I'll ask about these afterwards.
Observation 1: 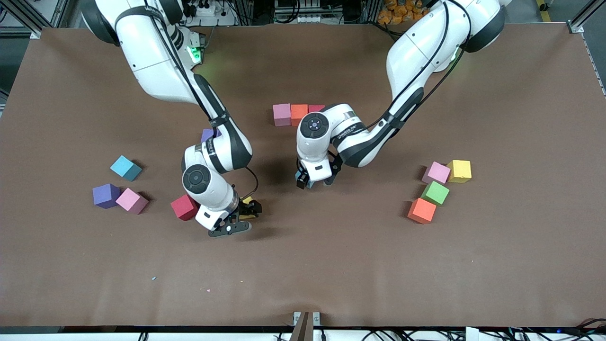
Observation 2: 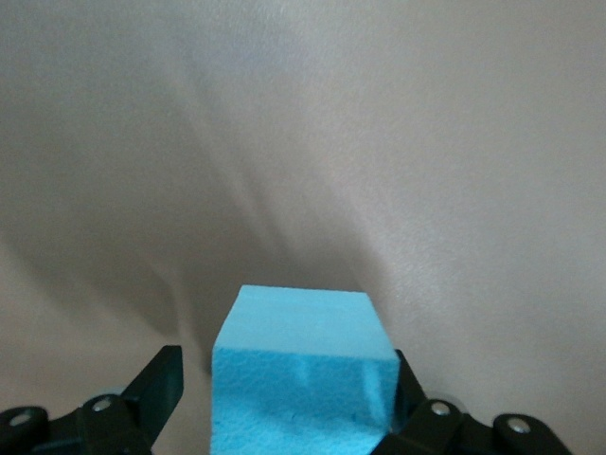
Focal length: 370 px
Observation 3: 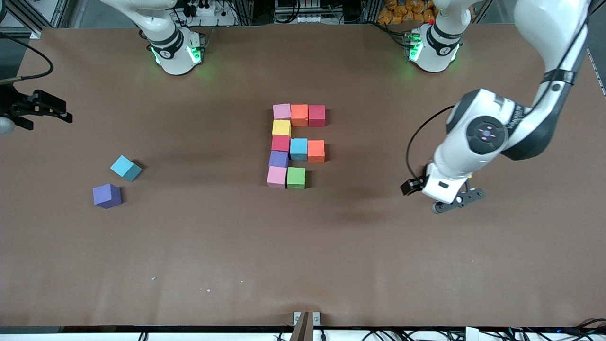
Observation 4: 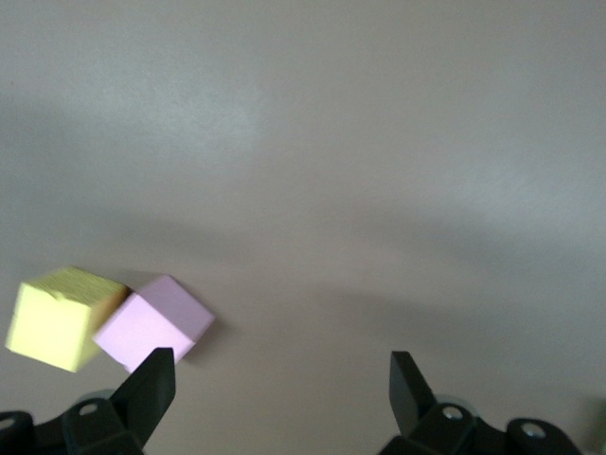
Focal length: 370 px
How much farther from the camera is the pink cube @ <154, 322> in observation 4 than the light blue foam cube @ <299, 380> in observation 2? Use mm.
192
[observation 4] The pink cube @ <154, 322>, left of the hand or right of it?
left
